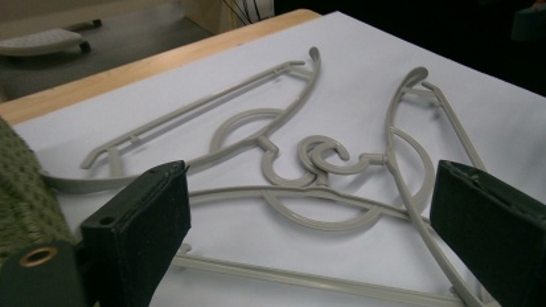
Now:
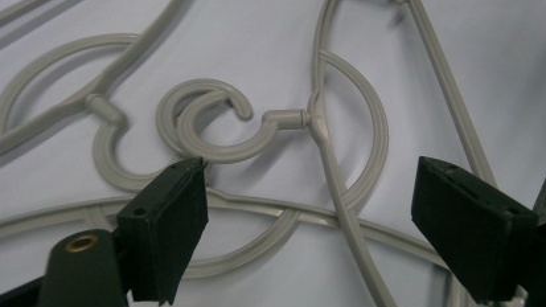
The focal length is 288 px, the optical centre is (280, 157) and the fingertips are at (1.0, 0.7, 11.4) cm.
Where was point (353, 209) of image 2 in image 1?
[417, 207]
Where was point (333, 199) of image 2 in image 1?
[404, 202]
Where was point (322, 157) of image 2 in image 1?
[395, 180]
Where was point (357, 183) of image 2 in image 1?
[417, 194]
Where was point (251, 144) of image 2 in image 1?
[354, 168]
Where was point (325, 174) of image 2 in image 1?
[398, 189]
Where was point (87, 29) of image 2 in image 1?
[253, 105]
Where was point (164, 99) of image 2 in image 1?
[300, 143]
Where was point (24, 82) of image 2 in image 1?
[223, 128]
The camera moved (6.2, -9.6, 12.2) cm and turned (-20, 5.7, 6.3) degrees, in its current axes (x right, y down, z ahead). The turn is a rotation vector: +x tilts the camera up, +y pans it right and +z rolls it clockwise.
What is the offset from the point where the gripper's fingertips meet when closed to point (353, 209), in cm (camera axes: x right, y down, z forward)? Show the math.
Same point in image 1: (417, 207)
Lens distortion: small
Corrected for the turn = (417, 207) rotated by (20, -5.7, -6.3) degrees = (383, 92)
Disparity in y = 92 - 209 = -117 px
Pixels from centre = 92 - 157 = -65 px
Depth = (focal length · move down - pixels from centre · move ahead) / disparity = (288 · (-9.6) - (-65) · 12.2) / (-117) = (-2764.8 - (-793)) / (-117) = -1971.8 / (-117) = 16.9 cm
Right of the camera = (x - centre x) · depth / focal length = (353 - 280) · 16.9 / 288 = 4.3 cm
Down from the camera = (y - centre y) · depth / focal length = (209 - 157) · 16.9 / 288 = 3.1 cm
From the fingertips = (right, down, depth) - fingertips = (4.3, 3.1, 16.9) - (1.0, 0.7, 11.4) = (3.3, 2.4, 5.5) cm
Is that point where the fingertips would close? no
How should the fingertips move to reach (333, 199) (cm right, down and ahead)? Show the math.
Same point in image 1: (404, 202)
Lens distortion: small
Corrected for the turn = (404, 202) rotated by (20, -5.7, -6.3) degrees = (371, 89)
Disparity in y = 89 - 199 = -110 px
Pixels from centre = 89 - 157 = -68 px
Depth = (focal length · move down - pixels from centre · move ahead) / disparity = (288 · (-9.6) - (-68) · 12.2) / (-110) = (-2764.8 - (-829.6)) / (-110) = -1935.2 / (-110) = 17.6 cm
Right of the camera = (x - centre x) · depth / focal length = (333 - 280) · 17.6 / 288 = 3.2 cm
Down from the camera = (y - centre y) · depth / focal length = (199 - 157) · 17.6 / 288 = 2.6 cm
From the fingertips = (right, down, depth) - fingertips = (3.2, 2.6, 17.6) - (1.0, 0.7, 11.4) = (2.2, 1.9, 6.2) cm
Is that point where the fingertips would close? no
